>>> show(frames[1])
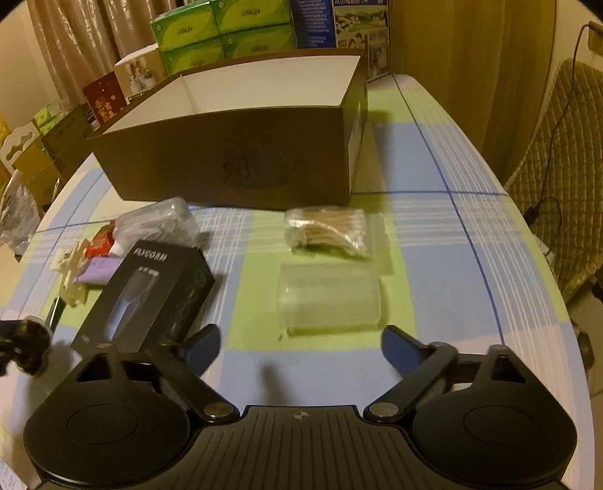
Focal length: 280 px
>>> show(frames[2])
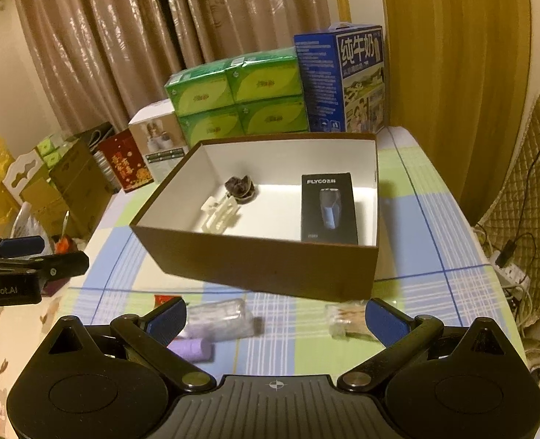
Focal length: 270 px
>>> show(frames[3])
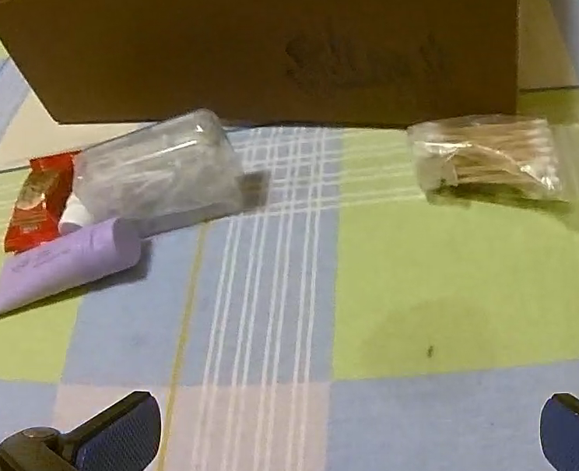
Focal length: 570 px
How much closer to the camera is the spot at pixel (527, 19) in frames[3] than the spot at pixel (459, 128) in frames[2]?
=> 0.267 m
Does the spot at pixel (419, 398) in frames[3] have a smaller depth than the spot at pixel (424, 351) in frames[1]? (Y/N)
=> N
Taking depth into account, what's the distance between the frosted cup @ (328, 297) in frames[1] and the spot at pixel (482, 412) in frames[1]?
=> 0.150 m
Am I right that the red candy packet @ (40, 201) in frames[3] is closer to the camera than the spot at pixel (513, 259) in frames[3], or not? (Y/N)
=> N
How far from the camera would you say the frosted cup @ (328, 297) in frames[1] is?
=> 0.197 m
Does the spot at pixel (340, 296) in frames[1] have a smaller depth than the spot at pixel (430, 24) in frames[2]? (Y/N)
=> Y
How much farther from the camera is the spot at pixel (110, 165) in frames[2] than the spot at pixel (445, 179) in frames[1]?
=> 0.298 m
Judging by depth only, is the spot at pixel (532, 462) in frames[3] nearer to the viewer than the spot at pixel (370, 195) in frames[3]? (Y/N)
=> Y
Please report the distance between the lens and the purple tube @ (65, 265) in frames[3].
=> 0.302 m
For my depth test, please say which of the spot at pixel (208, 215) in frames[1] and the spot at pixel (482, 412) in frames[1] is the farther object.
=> The spot at pixel (208, 215) in frames[1]
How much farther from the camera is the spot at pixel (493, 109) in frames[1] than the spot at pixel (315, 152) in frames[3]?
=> 0.245 m
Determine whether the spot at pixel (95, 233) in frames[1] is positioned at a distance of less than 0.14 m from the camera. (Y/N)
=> N
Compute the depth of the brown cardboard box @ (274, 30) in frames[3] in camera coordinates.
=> 0.291 m
